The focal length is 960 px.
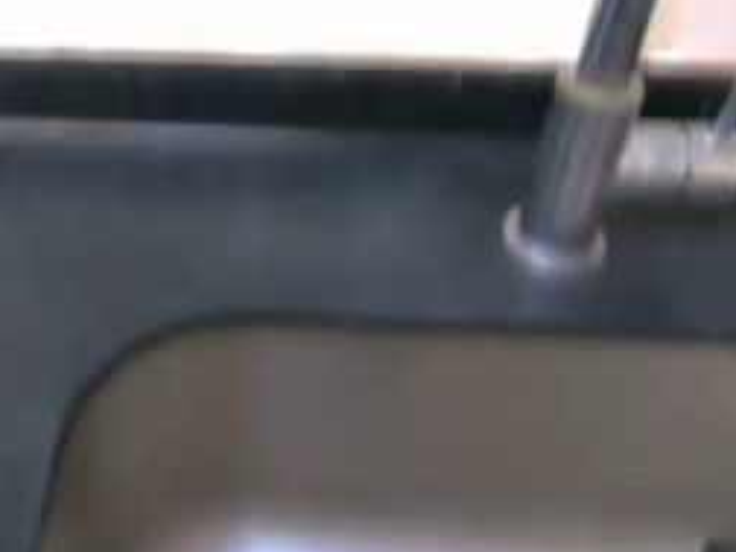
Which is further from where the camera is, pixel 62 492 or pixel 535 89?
pixel 535 89

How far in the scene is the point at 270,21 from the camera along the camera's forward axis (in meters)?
0.511

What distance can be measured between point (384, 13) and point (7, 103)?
0.218 metres

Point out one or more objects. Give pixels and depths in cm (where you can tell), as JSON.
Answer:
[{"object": "faucet", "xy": [623, 18], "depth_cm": 41.1}, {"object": "steel sink basin", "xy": [550, 515]}]

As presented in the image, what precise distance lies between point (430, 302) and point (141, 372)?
140 mm

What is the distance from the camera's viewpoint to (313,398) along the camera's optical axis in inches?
17.90

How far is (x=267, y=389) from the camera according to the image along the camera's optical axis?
451 millimetres

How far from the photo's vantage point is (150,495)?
41.2 cm

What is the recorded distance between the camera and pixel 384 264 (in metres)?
0.480

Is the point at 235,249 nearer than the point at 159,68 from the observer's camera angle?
Yes

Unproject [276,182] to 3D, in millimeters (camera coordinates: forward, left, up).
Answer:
(519, 51, 51)

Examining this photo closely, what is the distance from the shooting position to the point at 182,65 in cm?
51.2

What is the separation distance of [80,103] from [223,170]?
0.092m

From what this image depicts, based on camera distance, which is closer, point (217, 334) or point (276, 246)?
point (217, 334)

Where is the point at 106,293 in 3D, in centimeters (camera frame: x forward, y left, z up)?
(44.7, 12.6, -0.8)

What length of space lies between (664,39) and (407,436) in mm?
268

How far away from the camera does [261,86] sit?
1.718 feet

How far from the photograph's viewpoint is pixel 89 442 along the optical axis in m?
0.397
